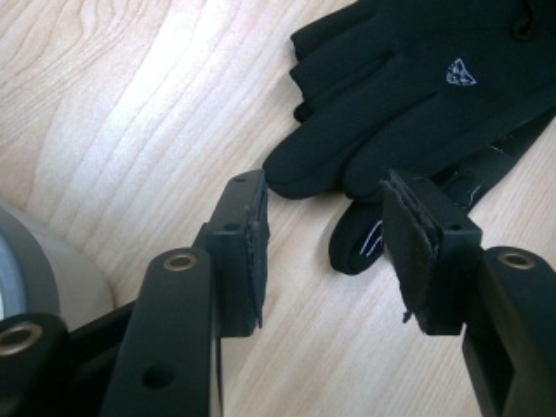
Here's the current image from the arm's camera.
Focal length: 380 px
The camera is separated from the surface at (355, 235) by 17 cm.
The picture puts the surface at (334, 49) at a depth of 18 cm.
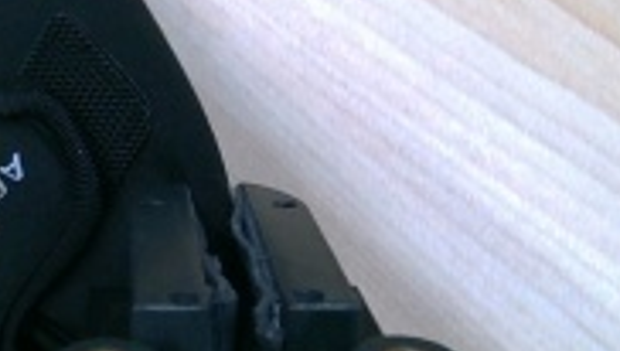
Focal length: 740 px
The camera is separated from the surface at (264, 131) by 19 cm.
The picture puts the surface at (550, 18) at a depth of 20 cm.
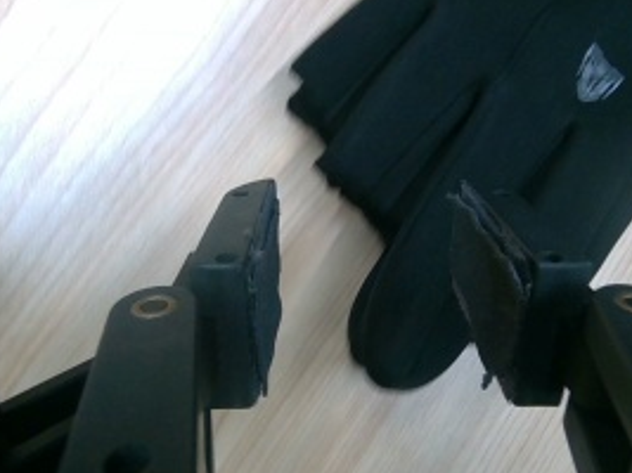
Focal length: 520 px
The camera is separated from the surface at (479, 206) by 10 cm.
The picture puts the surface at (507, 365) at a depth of 8 cm.
